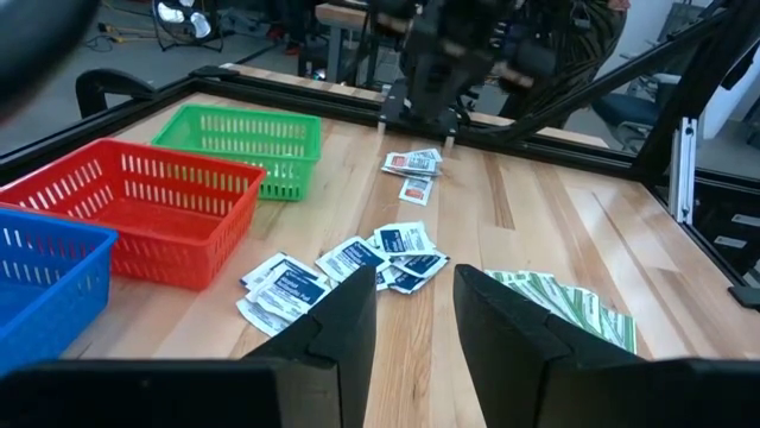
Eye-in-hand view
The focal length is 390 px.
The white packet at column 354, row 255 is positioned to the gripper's left.
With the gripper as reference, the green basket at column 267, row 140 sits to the left.
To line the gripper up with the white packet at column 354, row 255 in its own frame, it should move 3.6 centimeters left and 9.2 centimeters down.
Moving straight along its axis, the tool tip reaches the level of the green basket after 36.7 centimeters.
